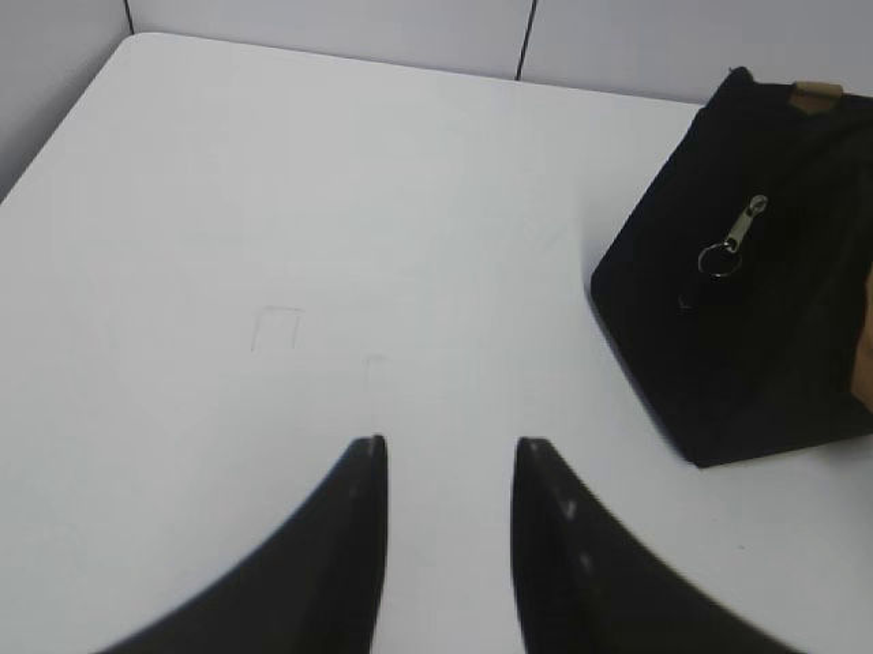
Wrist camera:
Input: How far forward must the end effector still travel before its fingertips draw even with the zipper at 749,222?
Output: The zipper at 749,222 is 24.7 cm ahead.
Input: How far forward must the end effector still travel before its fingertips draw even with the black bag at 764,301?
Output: The black bag at 764,301 is 22.7 cm ahead.
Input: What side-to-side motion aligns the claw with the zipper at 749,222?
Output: About 15.8 cm to the right, I think.
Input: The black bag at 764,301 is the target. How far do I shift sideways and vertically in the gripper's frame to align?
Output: Shift 16.4 cm to the right and 4.7 cm down.
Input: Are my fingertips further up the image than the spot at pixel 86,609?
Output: Yes.
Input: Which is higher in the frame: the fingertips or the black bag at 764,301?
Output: The black bag at 764,301 is higher in the frame.
